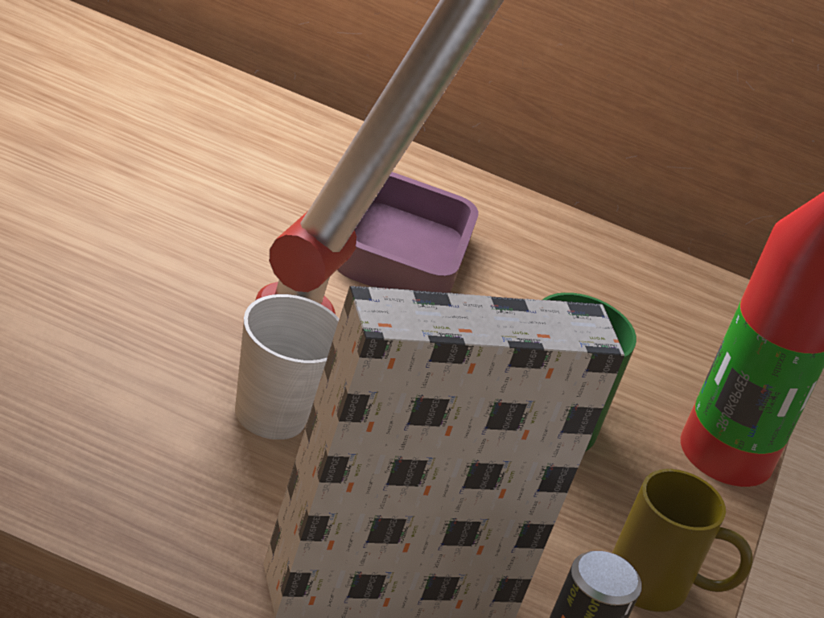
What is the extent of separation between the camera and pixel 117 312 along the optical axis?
1.874 m

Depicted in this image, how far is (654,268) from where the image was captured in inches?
84.57

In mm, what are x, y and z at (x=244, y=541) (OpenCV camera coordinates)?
(-131, 181, 1693)

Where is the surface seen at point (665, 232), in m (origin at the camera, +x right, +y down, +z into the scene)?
(0.261, -0.079, 2.244)

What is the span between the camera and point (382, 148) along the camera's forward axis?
175.3cm

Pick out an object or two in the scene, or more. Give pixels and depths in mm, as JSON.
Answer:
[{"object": "cup", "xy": [278, 378], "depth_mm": 1746}, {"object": "tray", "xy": [411, 237], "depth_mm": 2073}]

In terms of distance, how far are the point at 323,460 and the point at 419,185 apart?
23.16 inches

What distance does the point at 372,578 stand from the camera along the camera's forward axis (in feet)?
5.353

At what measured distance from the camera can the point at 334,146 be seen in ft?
7.113

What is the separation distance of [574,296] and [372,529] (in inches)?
14.70

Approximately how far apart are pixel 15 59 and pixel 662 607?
860 millimetres

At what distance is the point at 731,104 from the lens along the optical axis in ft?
7.041

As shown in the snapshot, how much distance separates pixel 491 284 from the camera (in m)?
2.053

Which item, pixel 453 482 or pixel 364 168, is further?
pixel 364 168

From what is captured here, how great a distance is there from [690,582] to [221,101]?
73.5cm

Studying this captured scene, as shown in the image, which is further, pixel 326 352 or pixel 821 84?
pixel 821 84

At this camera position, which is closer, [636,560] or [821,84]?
[636,560]

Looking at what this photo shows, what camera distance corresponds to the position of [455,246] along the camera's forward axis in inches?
81.94
